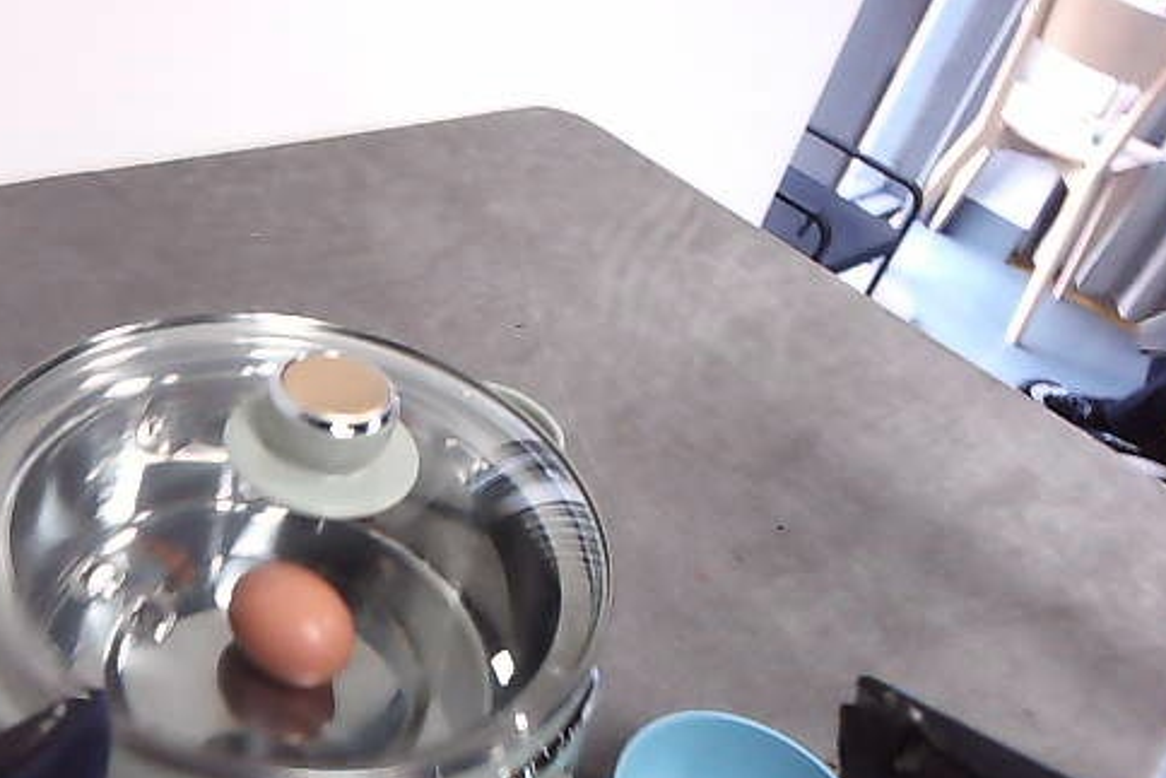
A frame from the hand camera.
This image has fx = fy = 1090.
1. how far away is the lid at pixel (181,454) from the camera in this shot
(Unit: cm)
44.6 centimeters
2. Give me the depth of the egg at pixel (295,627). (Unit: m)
0.470 meters
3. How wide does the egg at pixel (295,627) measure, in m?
0.060 meters
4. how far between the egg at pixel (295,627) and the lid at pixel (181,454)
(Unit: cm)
8.8 centimeters
